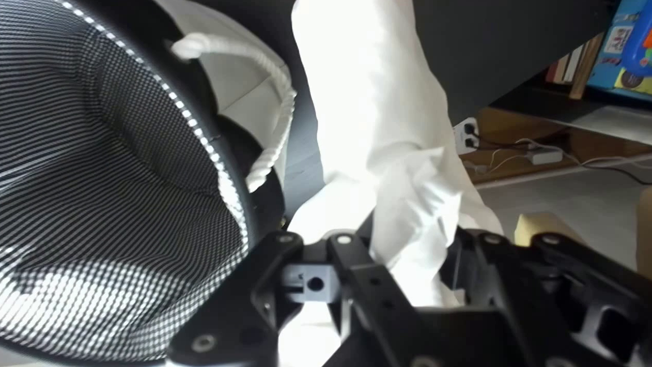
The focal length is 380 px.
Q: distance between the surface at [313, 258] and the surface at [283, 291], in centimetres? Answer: They're about 1.5 cm apart.
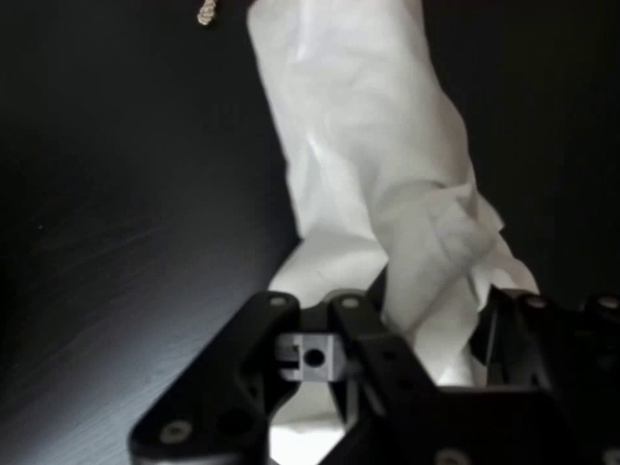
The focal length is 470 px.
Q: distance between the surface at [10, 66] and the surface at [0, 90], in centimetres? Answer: They're about 1.6 cm apart.
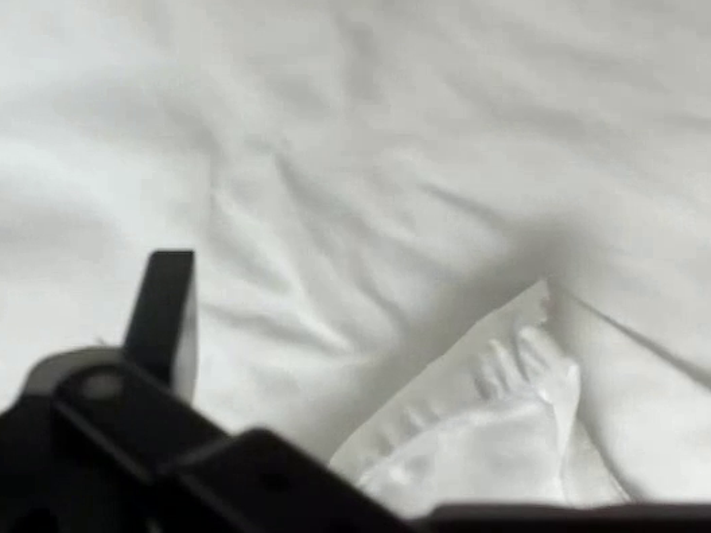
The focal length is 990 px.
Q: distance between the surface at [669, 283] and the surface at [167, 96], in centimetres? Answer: They're about 12.5 cm apart.
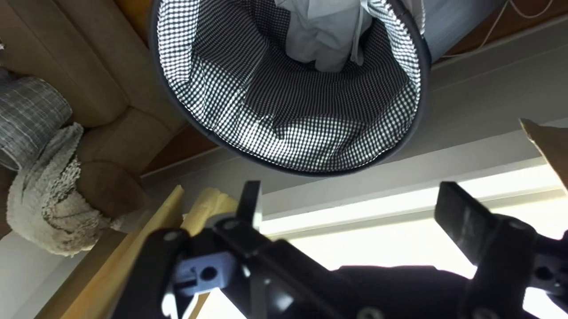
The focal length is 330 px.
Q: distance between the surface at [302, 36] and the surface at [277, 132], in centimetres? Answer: They're about 40.4 cm apart.
